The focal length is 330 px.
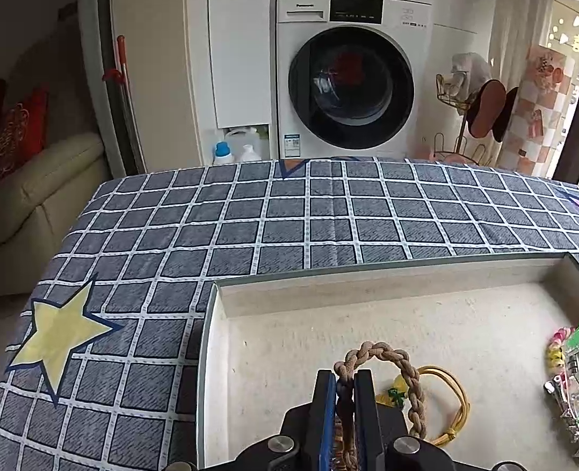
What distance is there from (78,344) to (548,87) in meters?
1.183

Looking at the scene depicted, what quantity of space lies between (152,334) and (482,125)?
1224 millimetres

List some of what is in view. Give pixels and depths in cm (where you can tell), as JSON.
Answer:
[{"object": "cream sofa", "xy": [20, 207]}, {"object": "wire rack", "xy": [448, 100]}, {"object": "tan braided bracelet", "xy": [396, 357]}, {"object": "shallow white-lined tray", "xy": [396, 277], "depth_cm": 21.6}, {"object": "yellow cord bracelet", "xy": [452, 400]}, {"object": "washing machine", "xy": [353, 83], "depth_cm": 113.1}]

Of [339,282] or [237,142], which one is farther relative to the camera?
[237,142]

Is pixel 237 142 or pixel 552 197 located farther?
pixel 237 142

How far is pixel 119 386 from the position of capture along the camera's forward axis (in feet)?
0.618

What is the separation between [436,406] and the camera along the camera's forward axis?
157 millimetres

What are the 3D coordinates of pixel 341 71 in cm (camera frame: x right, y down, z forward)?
(16.7, -61.6, 112.0)

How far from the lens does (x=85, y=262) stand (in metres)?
0.298

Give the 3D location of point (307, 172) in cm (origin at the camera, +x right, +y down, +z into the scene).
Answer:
(2.0, -7.6, 39.2)

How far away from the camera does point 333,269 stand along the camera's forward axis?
8.38 inches

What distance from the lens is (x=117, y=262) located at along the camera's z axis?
0.293 meters

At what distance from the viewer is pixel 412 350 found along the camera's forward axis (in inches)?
7.48

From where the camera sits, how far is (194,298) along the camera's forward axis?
0.810 feet

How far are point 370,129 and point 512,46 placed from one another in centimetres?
70.9

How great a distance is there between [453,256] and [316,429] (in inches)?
6.99

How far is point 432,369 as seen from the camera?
166 mm

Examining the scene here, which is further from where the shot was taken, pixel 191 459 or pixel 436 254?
pixel 436 254
